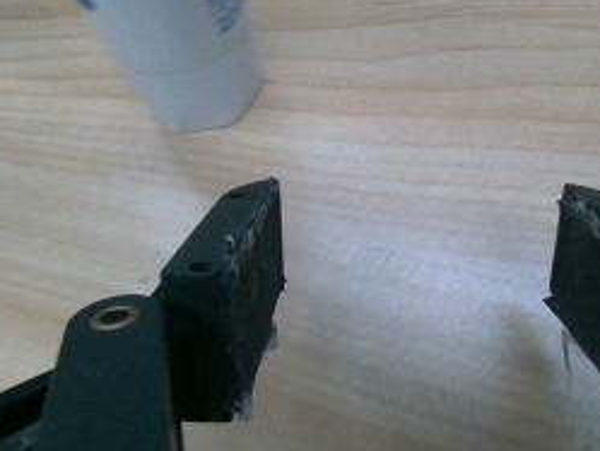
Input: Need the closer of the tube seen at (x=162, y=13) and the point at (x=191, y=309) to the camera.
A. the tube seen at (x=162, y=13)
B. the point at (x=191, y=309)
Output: B
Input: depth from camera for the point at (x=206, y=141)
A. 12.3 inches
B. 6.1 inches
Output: B
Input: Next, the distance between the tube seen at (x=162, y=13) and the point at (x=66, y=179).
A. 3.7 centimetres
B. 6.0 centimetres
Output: B
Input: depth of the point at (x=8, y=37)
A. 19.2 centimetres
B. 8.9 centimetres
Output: A
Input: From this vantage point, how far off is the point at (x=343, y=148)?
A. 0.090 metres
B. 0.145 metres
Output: B
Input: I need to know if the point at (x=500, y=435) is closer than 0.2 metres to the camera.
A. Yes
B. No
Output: A
